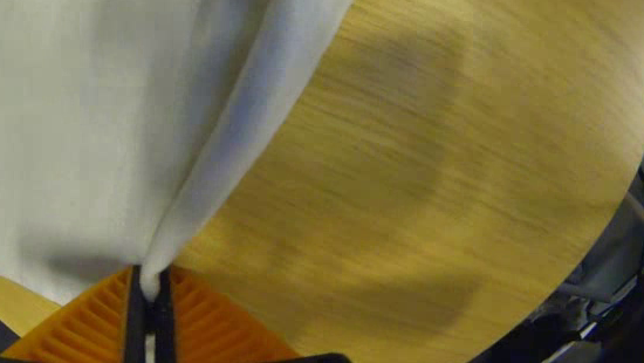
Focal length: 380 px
Input: How far away does the surface at (408, 342) sit from the point where this was shot? Use a full sentence.
Output: Relative to the camera, the surface at (408, 342) sits at a depth of 14.4 cm.
Input: Tell me if the surface at (90, 217) is nearer to the camera than 6.1 cm. (Y/N)
Output: N
Input: depth check: the surface at (94, 194) beyond the surface at (287, 43)? (Y/N)
Output: Y
